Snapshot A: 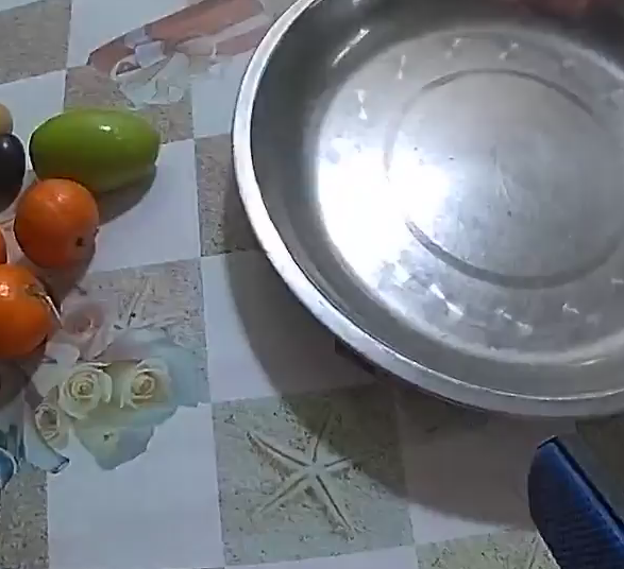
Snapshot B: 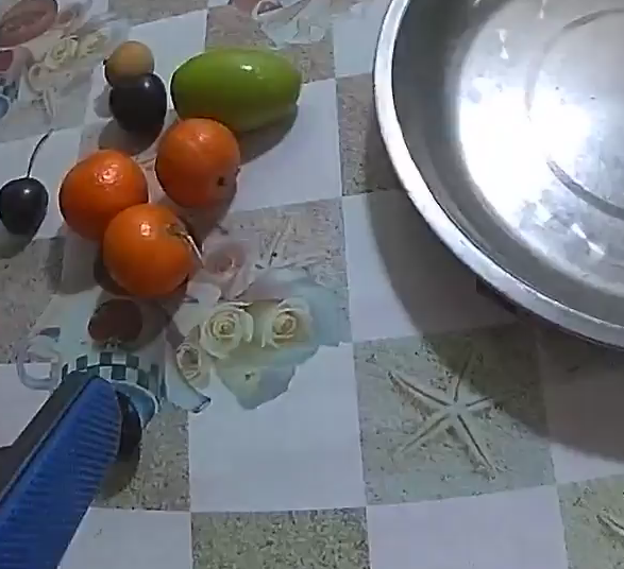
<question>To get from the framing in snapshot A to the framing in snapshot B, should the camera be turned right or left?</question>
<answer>Left.</answer>
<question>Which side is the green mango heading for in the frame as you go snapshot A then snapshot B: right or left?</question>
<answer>Right.</answer>
